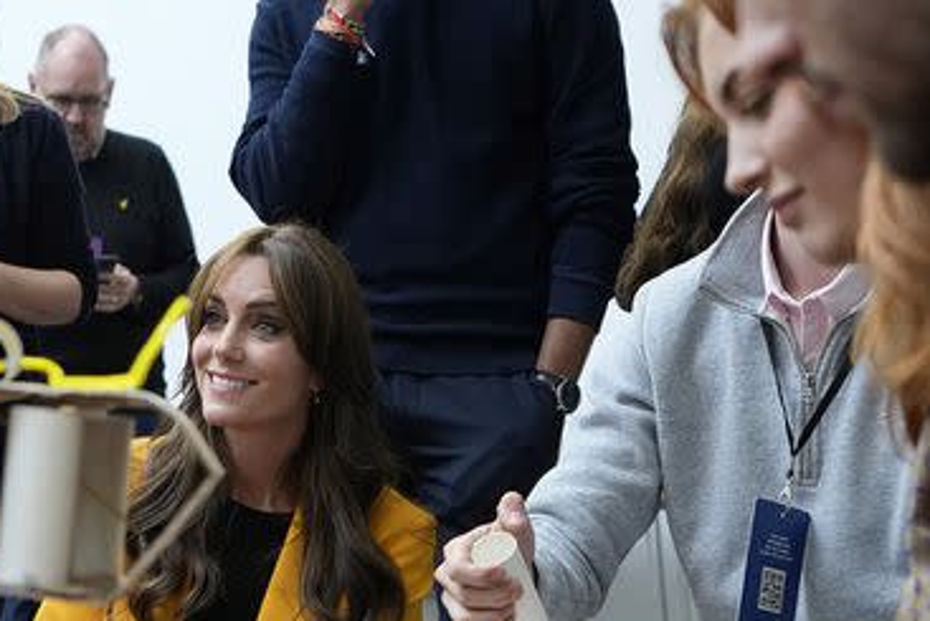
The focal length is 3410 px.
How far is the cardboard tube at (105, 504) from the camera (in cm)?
222.7
